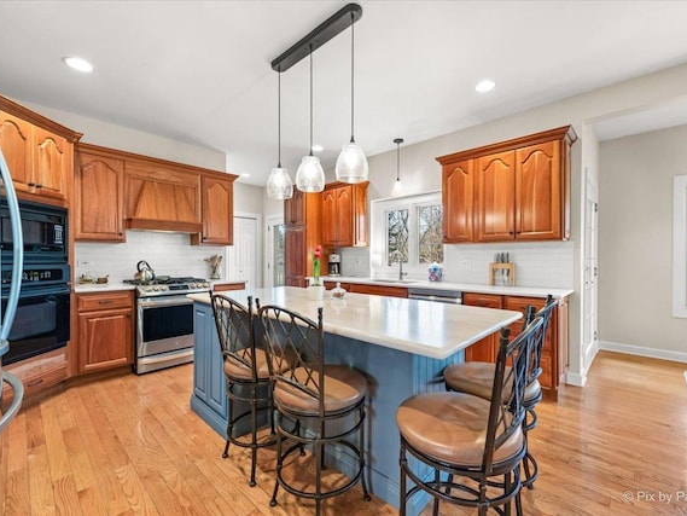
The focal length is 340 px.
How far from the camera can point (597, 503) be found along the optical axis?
5.53 feet

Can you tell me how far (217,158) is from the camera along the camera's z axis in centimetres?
493

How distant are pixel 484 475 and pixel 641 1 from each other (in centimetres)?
272

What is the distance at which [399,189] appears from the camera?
4.16 m

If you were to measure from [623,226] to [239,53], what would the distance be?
4670 mm

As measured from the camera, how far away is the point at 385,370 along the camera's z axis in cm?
171

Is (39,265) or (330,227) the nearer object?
(39,265)

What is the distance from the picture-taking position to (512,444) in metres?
1.16

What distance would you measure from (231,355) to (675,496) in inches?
96.8

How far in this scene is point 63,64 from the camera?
2.74m

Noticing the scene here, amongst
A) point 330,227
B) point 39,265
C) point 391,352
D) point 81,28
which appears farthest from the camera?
point 330,227

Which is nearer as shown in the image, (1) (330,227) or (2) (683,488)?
(2) (683,488)

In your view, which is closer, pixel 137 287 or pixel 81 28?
pixel 81 28

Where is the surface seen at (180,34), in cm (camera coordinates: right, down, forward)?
(-111, -153, 236)

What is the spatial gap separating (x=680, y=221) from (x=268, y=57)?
15.4 feet

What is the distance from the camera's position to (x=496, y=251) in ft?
12.5

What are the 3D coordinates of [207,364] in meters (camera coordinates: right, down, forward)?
(-1.02, 0.79, 2.58)

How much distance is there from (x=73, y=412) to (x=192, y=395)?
915mm

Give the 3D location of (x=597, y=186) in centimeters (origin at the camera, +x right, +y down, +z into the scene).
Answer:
(312, -88, 415)

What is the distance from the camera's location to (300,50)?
2.45m

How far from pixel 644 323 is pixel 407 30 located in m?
4.34

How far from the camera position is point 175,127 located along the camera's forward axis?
159 inches

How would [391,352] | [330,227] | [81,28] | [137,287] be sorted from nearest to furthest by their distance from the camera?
1. [391,352]
2. [81,28]
3. [137,287]
4. [330,227]
